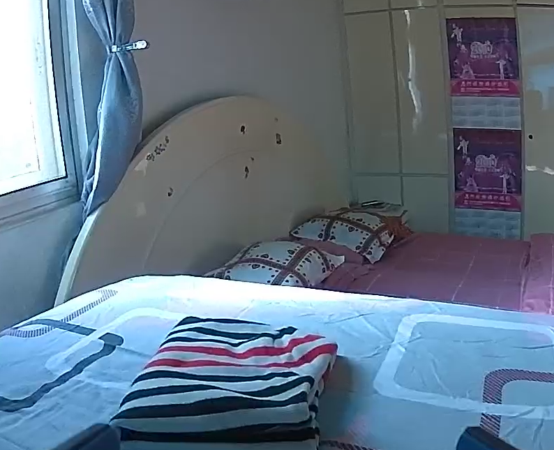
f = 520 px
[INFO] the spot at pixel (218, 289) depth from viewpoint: 98 cm
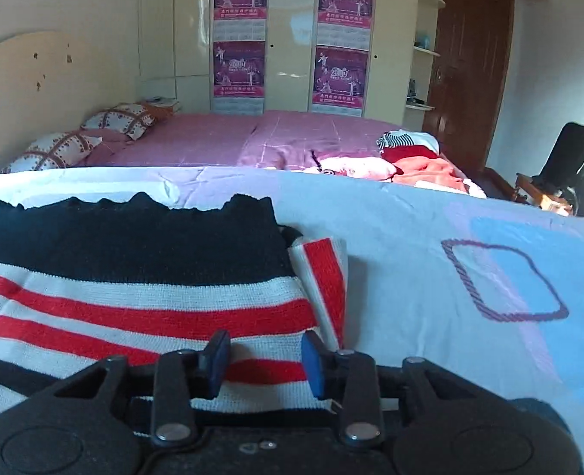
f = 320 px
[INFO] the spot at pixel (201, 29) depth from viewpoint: 196 cm
